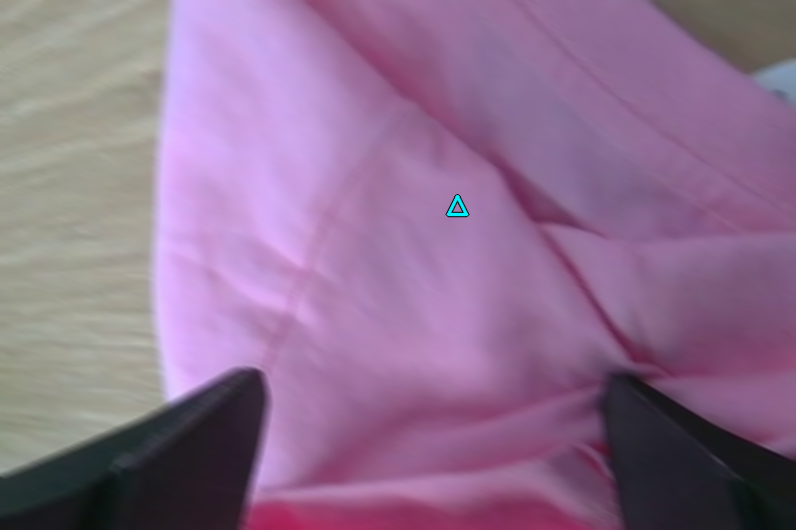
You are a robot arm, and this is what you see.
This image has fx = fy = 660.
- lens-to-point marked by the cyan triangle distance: 0.14 metres
